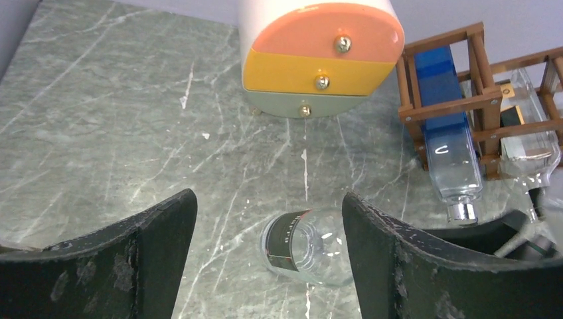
Nudging the silver cap seen at (x=462, y=216) sideways with fingers on its left side in the camera's view: toward the gripper or away from the gripper? Away from the gripper
Assuming grippers parked at each side edge of the image and the closer one picks things up, will the left gripper pick up the silver cap seen at (x=462, y=216)? No
Which side should I shove the rack seen at (x=483, y=103) from, right or left, so it slides out of the frame across the more distant side edge? Right
